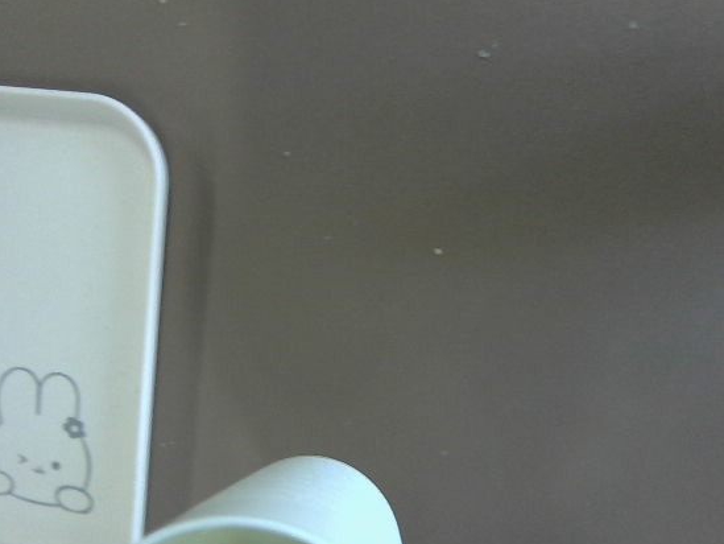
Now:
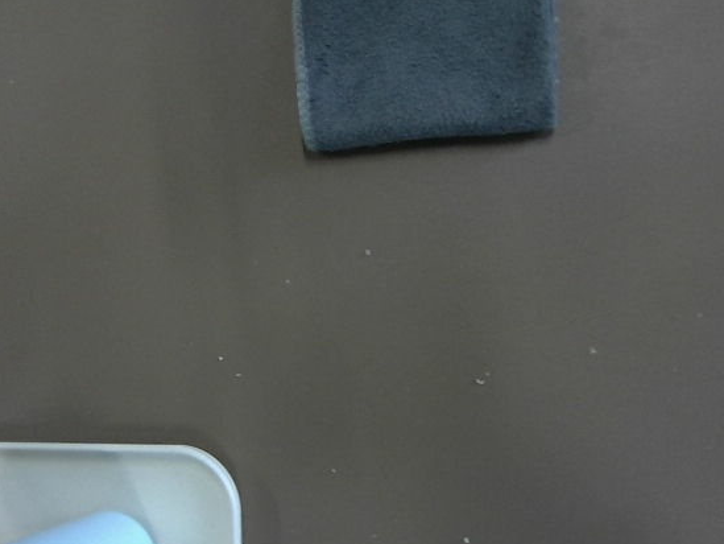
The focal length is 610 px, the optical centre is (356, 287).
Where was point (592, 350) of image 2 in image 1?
[638, 24]
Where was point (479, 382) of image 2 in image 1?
[487, 54]
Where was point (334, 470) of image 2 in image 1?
[288, 154]
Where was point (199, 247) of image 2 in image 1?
out of view
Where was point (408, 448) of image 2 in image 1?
[383, 132]
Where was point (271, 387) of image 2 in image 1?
[223, 42]
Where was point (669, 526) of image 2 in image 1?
[690, 254]
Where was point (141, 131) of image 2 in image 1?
out of view
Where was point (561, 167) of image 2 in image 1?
out of view
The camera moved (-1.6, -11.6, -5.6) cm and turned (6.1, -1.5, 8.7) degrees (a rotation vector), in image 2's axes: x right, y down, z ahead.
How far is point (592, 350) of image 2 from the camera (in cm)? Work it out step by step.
In image 1: (638, 24)
Lens distortion: small
With the camera's turn undone = (638, 24) rotated by (-6.1, 1.5, -8.7) degrees = (608, 56)
Shift in y = 56 - 350 = -294 px
Pixels from centre = 56 - 287 = -231 px
Depth = (focal length · move down - pixels from centre · move ahead) / shift = (610 · (-11.6) - (-231) · (-5.6)) / (-294) = (-7076 - 1293.6) / (-294) = -8369.6 / (-294) = 28.5 cm
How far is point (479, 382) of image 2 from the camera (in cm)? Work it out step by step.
In image 1: (487, 54)
Lens distortion: small
With the camera's turn undone = (487, 54) rotated by (-6.1, 1.5, -8.7) degrees = (468, 107)
Shift in y = 107 - 382 = -275 px
Pixels from centre = 107 - 287 = -180 px
Depth = (focal length · move down - pixels from centre · move ahead) / shift = (610 · (-11.6) - (-180) · (-5.6)) / (-275) = (-7076 - 1008) / (-275) = -8084 / (-275) = 29.4 cm
